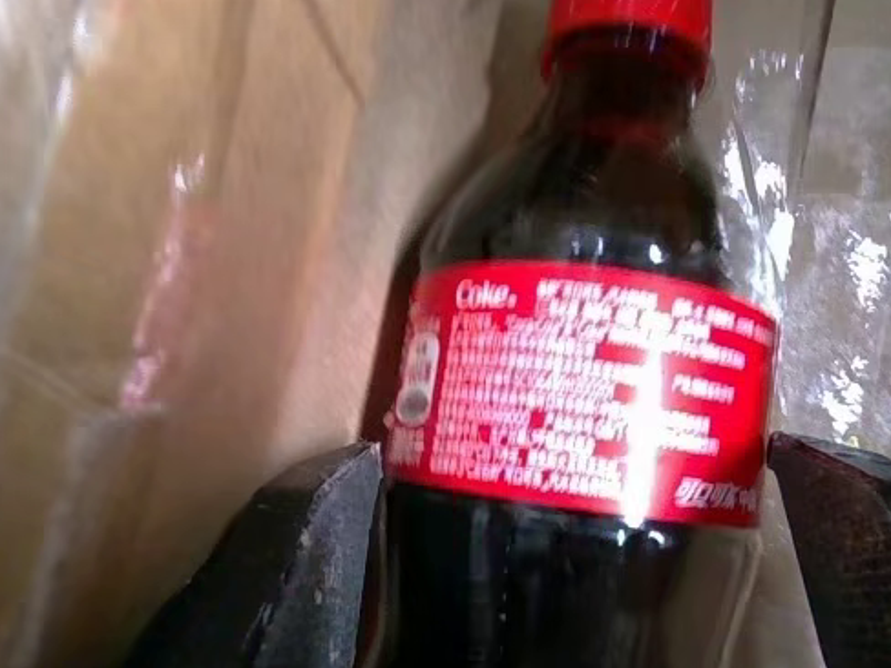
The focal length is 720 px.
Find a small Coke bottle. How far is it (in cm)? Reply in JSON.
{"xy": [565, 453], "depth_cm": 8.9}
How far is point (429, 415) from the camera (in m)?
0.097
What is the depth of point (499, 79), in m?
0.140
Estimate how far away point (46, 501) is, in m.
0.062
